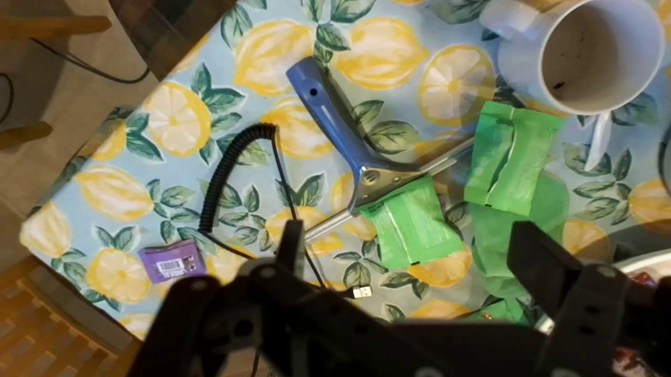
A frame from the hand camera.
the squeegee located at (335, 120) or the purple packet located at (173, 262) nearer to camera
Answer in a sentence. Between the squeegee located at (335, 120) and the purple packet located at (173, 262), the one that comes first in depth is the squeegee.
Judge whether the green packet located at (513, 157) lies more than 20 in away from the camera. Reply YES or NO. NO.
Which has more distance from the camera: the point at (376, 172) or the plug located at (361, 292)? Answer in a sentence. Depth comparison of the plug located at (361, 292) and the point at (376, 172): the farther is the plug located at (361, 292).
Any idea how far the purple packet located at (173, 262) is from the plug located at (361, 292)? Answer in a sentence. The distance from the purple packet located at (173, 262) to the plug located at (361, 292) is 9.0 in.
